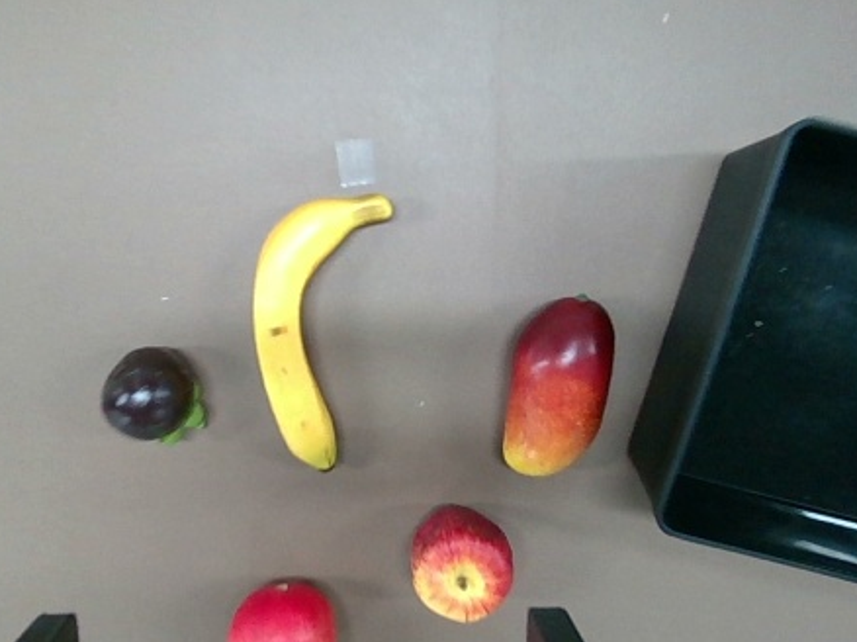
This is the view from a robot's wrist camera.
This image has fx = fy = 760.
From the viewpoint of this photo, the black tray is 51.3 cm away.
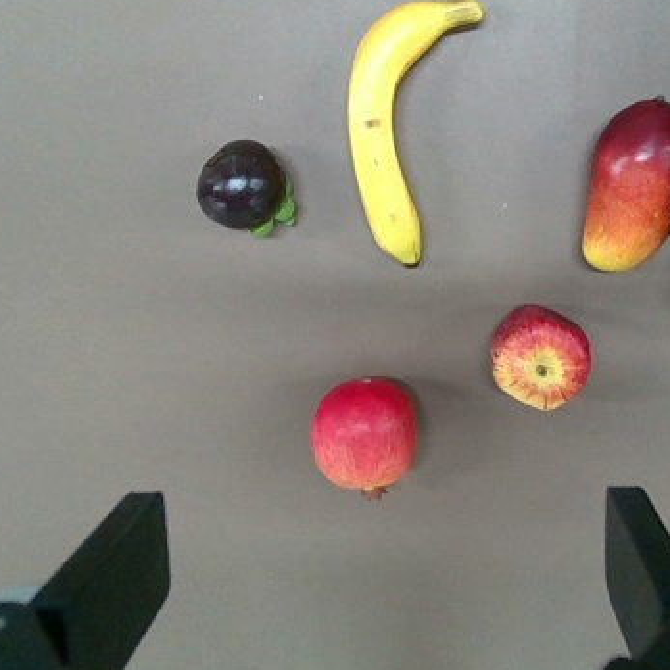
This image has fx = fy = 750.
From the viewpoint of this photo, the pomegranate is 51.2 cm away.
